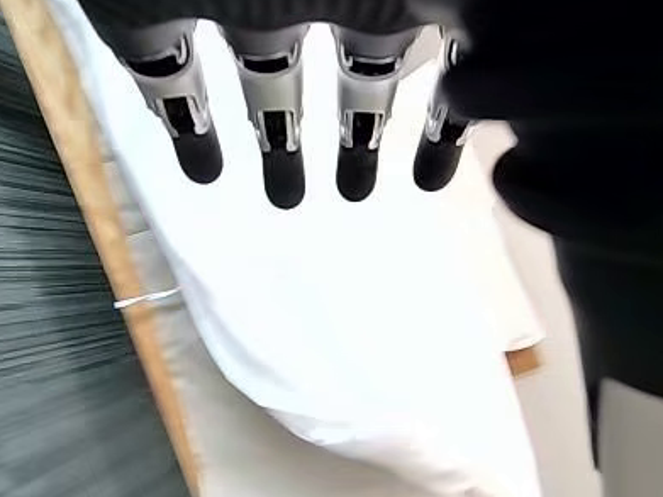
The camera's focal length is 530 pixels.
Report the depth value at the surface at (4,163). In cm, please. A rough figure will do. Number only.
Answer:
85
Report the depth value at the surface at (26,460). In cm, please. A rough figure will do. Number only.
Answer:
70
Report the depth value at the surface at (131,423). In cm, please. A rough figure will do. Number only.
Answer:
92
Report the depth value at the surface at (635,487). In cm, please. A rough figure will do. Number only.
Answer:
8
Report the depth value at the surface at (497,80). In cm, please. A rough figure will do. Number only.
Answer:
6
